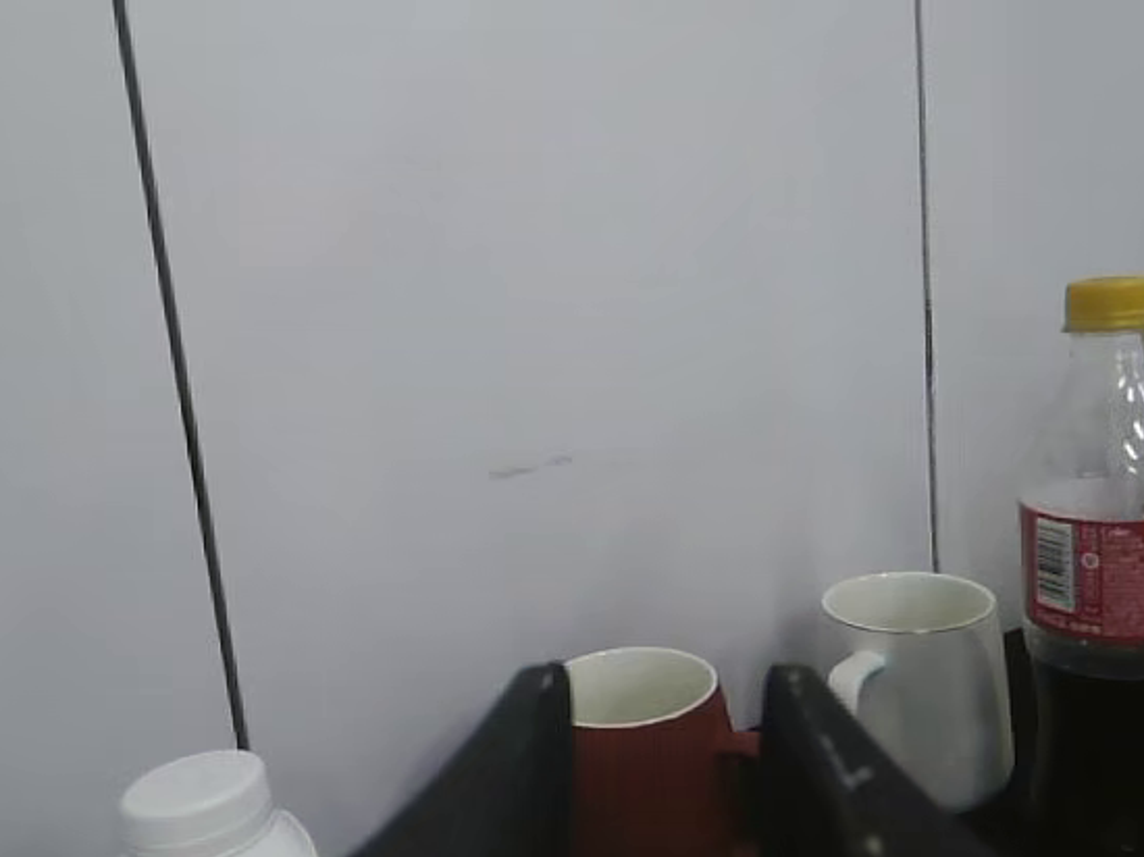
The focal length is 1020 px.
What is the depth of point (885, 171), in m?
0.556
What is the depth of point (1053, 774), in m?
0.386
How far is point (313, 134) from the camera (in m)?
0.407
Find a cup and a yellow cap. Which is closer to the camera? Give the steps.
Cup: at (922, 681), depth ~ 44.5 cm
Yellow cap: at (1099, 302), depth ~ 35.6 cm
Compare the depths: 35.6 < 44.5
Closer to the camera: yellow cap
